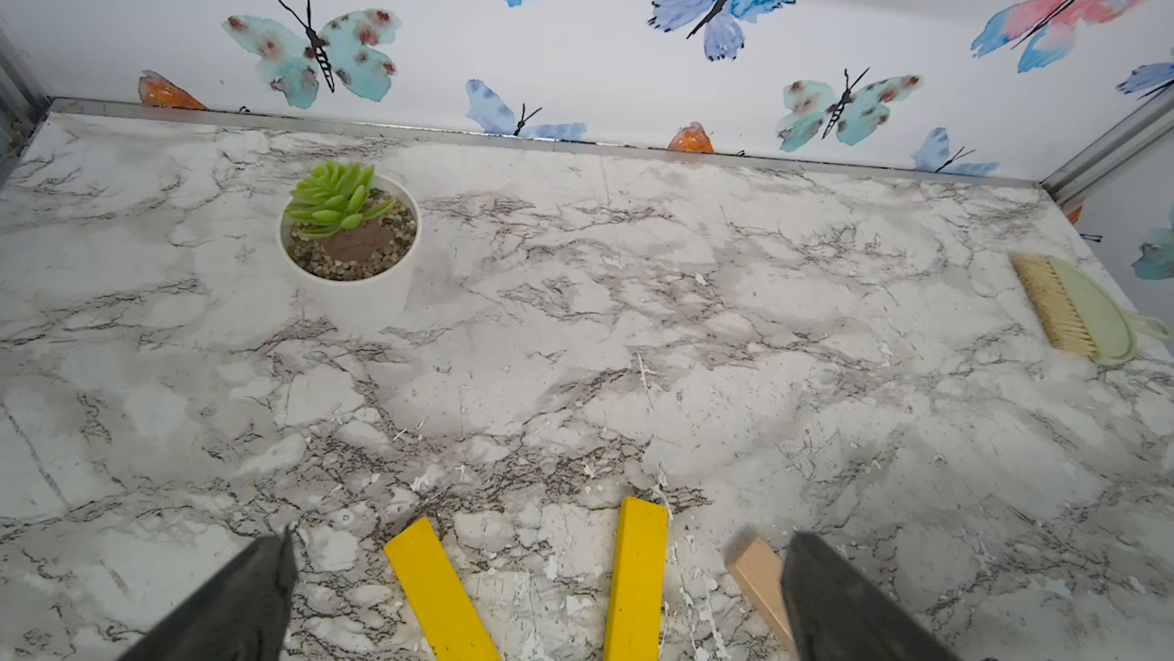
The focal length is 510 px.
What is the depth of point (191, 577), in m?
0.29
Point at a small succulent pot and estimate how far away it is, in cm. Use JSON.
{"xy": [351, 268], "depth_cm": 32.6}
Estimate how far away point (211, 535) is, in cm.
30.6
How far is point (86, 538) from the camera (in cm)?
29.5
